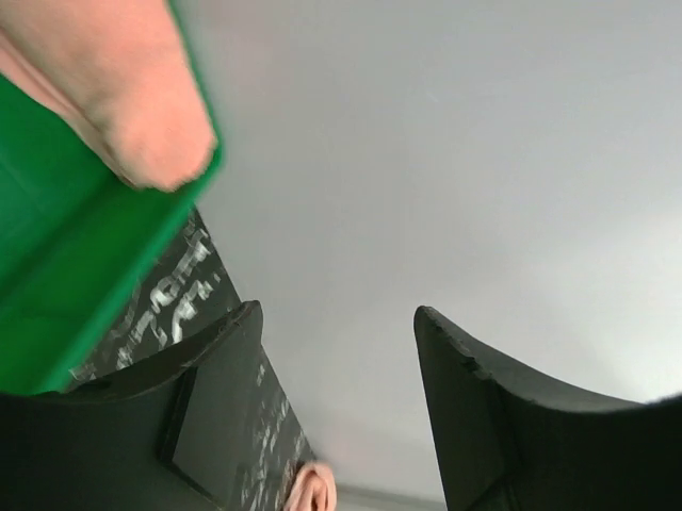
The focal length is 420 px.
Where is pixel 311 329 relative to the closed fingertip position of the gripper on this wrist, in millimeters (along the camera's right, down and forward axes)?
(-39, 73, 397)

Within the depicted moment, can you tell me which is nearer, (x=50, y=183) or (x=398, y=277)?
(x=50, y=183)

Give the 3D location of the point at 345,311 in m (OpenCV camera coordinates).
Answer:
(0.004, 0.062, 0.500)

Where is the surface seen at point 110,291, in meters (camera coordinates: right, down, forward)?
(-0.134, 0.018, 0.237)

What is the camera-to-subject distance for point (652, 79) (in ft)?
0.832

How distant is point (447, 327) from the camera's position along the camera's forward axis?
116mm

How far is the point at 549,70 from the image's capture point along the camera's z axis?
0.864 feet

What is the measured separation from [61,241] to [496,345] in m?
0.434

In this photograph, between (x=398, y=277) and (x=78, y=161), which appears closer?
(x=78, y=161)

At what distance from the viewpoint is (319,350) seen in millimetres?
580

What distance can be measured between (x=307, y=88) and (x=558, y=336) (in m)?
0.362

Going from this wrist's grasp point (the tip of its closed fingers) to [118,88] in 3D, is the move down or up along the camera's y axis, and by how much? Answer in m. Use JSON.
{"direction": "up", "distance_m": 0.114}

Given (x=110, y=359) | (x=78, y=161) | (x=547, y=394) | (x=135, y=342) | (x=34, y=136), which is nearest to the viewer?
(x=547, y=394)

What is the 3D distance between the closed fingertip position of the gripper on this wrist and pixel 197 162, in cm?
18.8

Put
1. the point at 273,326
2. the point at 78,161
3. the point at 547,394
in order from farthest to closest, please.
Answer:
the point at 273,326
the point at 78,161
the point at 547,394

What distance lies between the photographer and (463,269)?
40.7 centimetres

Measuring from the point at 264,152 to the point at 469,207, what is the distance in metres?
0.182

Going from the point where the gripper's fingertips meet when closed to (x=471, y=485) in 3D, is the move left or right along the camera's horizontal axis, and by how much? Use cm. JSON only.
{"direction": "right", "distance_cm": 2.8}

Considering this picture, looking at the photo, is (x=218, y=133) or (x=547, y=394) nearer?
(x=547, y=394)

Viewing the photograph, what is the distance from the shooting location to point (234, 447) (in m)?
0.114

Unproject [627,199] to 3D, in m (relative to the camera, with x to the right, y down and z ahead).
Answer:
(0.217, -0.046, 0.314)

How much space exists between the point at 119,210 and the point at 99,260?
0.148 feet

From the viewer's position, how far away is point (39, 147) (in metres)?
0.244

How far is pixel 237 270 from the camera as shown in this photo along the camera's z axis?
1.609 feet

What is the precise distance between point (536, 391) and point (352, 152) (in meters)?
0.291

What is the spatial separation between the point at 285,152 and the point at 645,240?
30.7cm

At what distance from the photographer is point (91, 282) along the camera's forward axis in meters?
0.242
